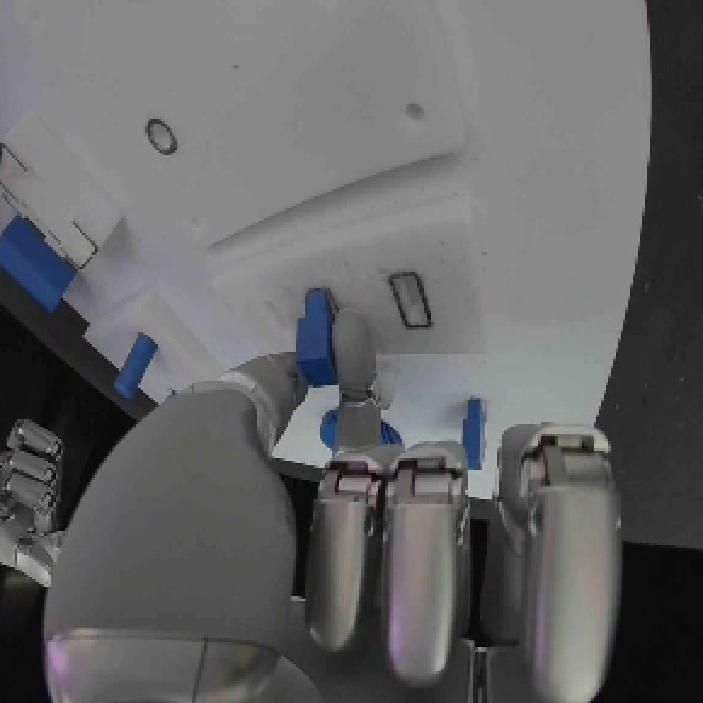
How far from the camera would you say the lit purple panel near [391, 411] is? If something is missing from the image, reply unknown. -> unknown
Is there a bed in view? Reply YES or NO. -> NO
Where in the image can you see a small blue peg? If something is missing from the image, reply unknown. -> [316, 333]
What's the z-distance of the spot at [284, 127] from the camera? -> roughly 7.7 cm
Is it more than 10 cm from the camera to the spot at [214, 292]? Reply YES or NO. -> YES
